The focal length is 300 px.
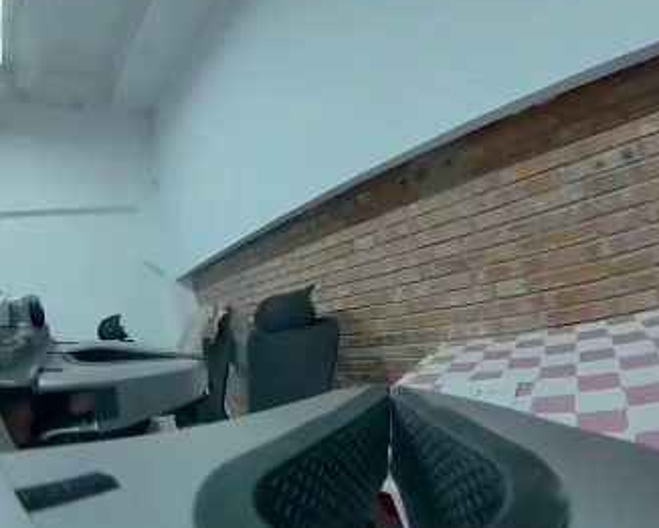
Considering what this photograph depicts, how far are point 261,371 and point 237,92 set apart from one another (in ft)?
4.818

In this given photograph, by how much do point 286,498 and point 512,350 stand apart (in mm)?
899

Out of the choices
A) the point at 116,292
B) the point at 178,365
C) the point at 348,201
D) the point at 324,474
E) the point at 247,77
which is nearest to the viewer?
the point at 324,474

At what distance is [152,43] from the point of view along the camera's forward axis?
6.317 feet

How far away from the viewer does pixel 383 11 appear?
2.887 feet

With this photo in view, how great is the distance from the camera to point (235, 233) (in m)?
1.749

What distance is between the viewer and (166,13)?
5.533ft

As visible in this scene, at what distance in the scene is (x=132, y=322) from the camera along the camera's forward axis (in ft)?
8.034

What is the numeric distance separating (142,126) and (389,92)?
9.241 feet

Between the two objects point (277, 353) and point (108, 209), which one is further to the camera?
point (108, 209)

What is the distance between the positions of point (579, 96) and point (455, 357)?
881mm

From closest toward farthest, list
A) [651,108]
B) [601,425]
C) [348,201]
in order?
[601,425] → [651,108] → [348,201]

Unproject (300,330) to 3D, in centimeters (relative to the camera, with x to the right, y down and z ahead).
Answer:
(-12.3, 27.4, 127.2)

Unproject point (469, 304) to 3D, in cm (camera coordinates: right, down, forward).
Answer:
(47.4, 14.6, 97.1)

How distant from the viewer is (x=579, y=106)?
2.033 feet

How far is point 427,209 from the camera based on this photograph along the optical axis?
3.393 ft

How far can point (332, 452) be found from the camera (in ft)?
0.254

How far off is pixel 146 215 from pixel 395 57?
8.523 feet

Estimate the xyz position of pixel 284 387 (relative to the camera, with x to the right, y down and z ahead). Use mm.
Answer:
(-192, 497, 1226)

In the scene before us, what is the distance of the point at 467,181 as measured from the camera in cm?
91.1

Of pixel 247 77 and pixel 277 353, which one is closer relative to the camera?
pixel 277 353

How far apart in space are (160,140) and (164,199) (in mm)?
560
